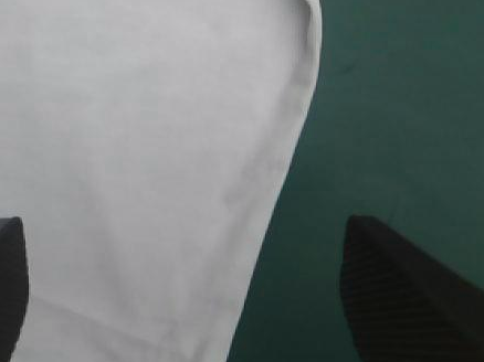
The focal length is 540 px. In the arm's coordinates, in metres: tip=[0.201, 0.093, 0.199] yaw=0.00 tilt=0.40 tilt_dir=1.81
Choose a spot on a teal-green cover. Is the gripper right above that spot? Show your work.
Teal-green cover: pixel (414, 140)
Spot straight below the gripper: (203, 192)
Error right in the image ≈ 0.091 m
Error up in the image ≈ 0.026 m
Image right, in the arm's axes = (cos(yaw), sin(yaw)) = (cos(0.00), sin(0.00)) = (1.000, 0.000)
Image up, in the arm's axes = (-sin(yaw), cos(yaw)) = (0.000, 1.000)
Move = error right * image right + error up * image up = 0.091 * (1.000, 0.000) + 0.026 * (0.000, 1.000) = (0.091, 0.026) m
Goal = tip + move = (0.201, 0.093) + (0.091, 0.026) = (0.292, 0.119) m
Distance to move = sqrt(0.091^2 + 0.026^2) = 0.095 m
Lined up (within 0.02 m)? 0.095 >= 0.02, so no
